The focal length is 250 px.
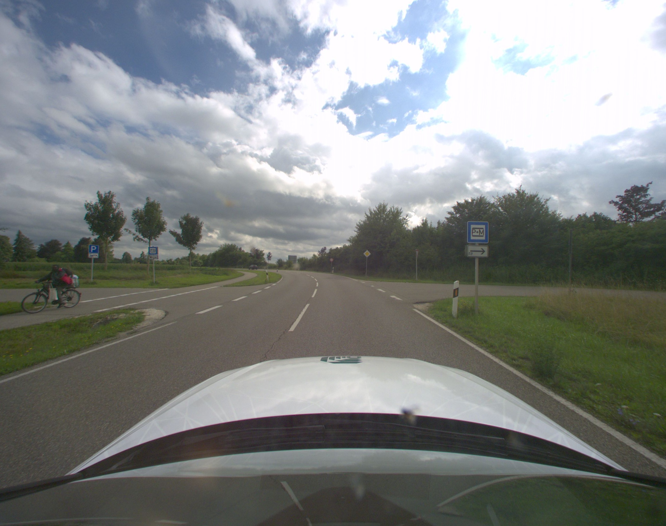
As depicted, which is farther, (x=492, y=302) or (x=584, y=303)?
(x=492, y=302)

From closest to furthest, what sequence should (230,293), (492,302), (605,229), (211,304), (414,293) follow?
1. (492,302)
2. (211,304)
3. (414,293)
4. (230,293)
5. (605,229)

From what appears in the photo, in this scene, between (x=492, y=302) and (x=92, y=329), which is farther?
(x=492, y=302)

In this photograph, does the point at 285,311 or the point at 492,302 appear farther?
the point at 492,302

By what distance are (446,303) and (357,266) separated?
30.1 metres

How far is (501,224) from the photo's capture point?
23903 mm

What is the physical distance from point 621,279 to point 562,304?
15.1 metres

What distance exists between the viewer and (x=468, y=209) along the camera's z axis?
2527cm

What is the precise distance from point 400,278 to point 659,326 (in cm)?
2039

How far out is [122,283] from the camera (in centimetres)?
1953

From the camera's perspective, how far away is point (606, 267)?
57.0ft

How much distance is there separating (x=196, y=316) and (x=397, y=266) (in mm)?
24120

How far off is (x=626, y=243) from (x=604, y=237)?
1155mm

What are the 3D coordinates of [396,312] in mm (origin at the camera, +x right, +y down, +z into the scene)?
(1784, 1540, 7595)

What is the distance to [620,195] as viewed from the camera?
79.5 feet

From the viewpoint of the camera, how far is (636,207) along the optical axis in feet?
73.1

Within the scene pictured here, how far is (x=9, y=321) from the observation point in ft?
24.2

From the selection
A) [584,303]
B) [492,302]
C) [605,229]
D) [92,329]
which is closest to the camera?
[92,329]

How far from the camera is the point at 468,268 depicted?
79.4ft

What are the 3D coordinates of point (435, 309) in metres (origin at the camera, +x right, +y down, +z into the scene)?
(3.04, 1.48, 7.72)

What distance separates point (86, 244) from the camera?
1808cm

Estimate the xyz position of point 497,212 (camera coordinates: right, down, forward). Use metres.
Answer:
(14.35, -4.35, 22.40)

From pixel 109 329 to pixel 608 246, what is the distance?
89.1ft
